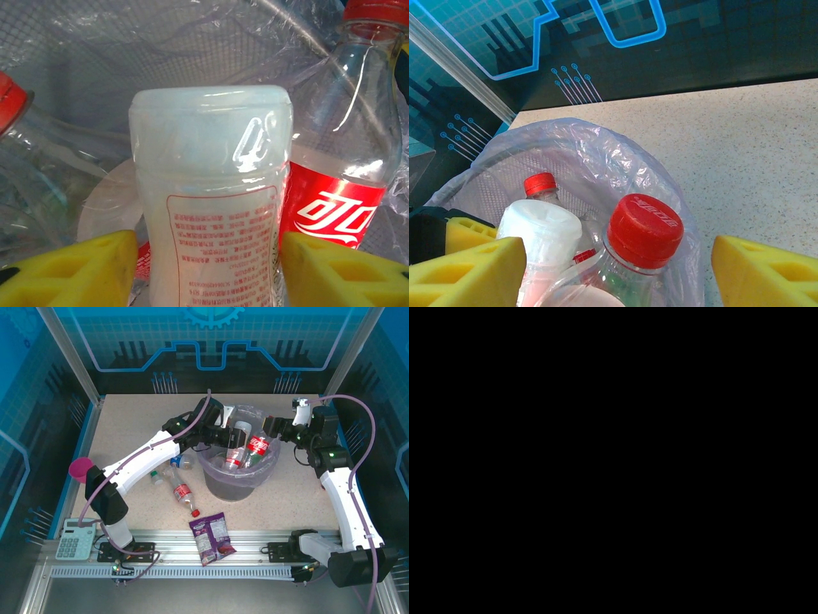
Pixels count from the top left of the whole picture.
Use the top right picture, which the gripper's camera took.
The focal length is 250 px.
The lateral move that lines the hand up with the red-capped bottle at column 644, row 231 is 0.01 m to the right.
